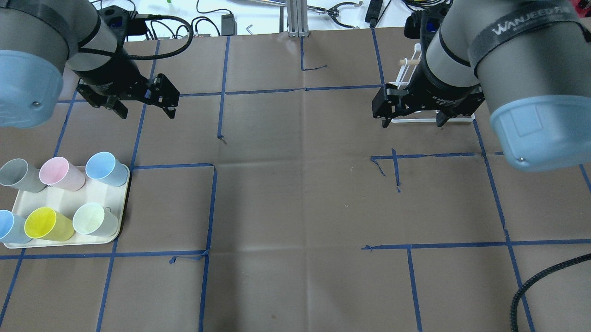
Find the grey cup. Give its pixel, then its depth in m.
(29, 180), 0.844 m
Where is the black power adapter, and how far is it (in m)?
(229, 26), 1.203 m
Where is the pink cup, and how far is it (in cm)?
(56, 172), 86.5 cm
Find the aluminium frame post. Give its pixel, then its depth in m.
(298, 26), 1.032 m
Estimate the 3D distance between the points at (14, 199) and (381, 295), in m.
0.997
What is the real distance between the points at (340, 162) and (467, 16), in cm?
60.1
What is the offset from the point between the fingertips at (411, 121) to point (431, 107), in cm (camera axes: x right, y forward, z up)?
-1.7, -12.2, 0.1
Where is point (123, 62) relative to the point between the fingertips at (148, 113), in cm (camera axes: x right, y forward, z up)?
2.8, -14.1, 5.1
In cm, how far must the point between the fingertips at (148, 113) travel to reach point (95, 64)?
18.2
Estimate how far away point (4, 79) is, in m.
0.280
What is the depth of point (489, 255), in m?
0.760
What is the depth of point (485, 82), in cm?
27.5
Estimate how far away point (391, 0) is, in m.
1.225
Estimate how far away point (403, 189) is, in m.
0.837
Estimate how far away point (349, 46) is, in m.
1.044
